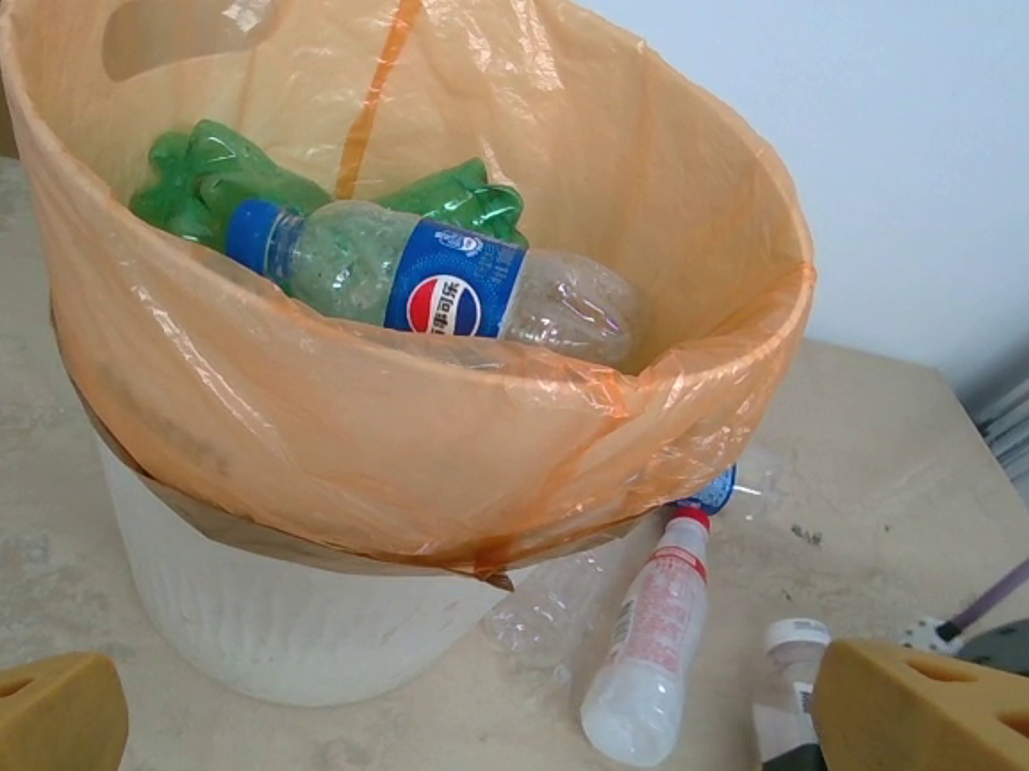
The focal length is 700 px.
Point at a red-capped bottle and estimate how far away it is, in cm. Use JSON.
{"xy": [651, 625], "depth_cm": 41.7}
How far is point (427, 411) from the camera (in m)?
0.15
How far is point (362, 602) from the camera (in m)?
0.25
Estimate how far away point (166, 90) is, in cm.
28.7
